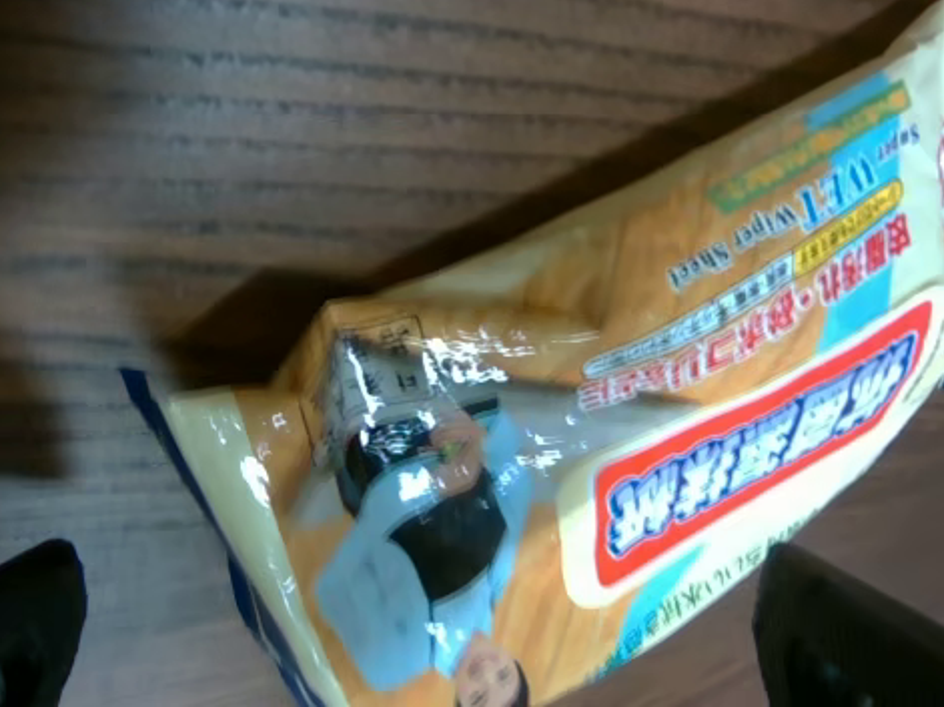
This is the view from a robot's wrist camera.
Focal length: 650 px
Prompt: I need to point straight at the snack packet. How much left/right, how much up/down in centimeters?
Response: 2.2 cm right; 1.5 cm up

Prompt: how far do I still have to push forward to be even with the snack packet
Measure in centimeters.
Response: 1.4 cm

